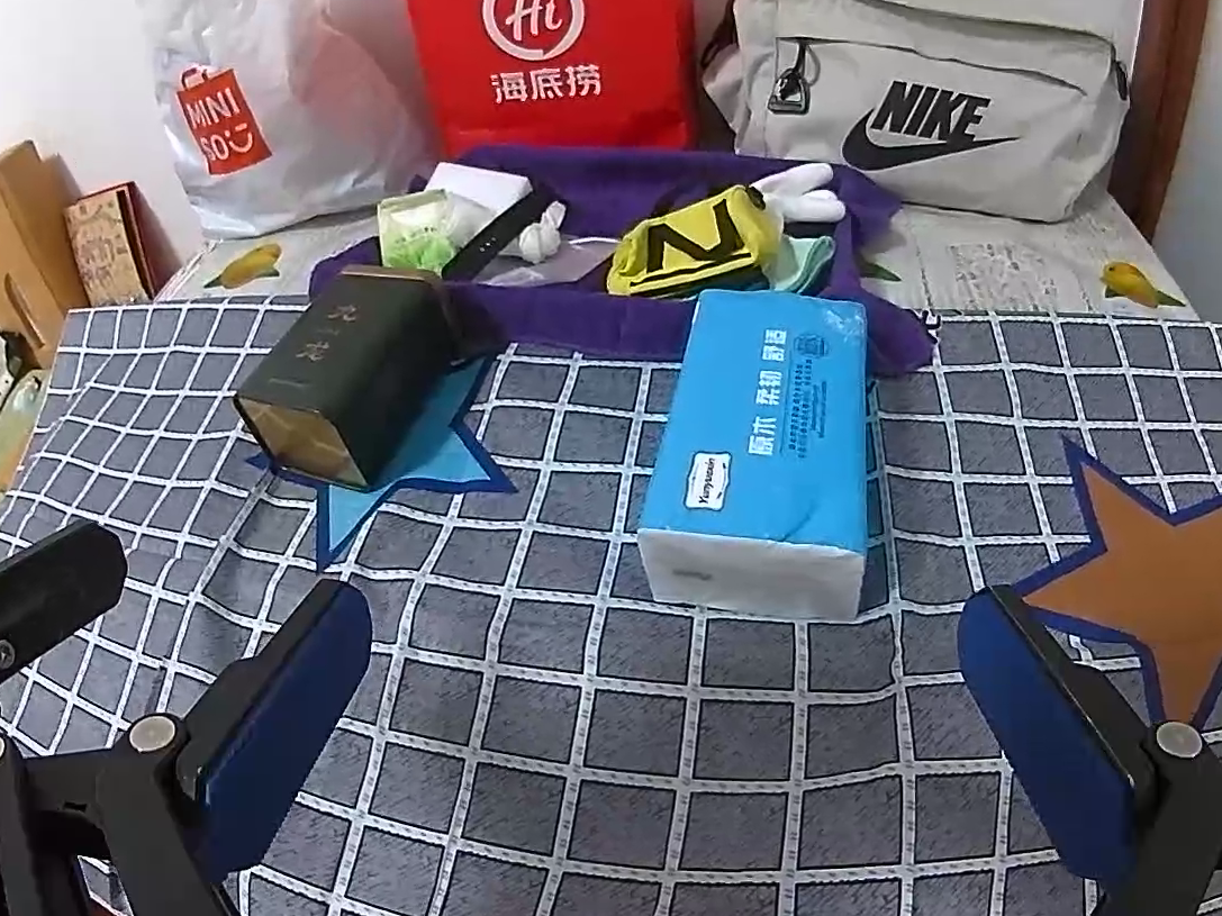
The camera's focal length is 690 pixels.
From this photo, how wide is the tissue pack at x=770, y=456 (cm)? Return JSON.

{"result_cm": 8.6}

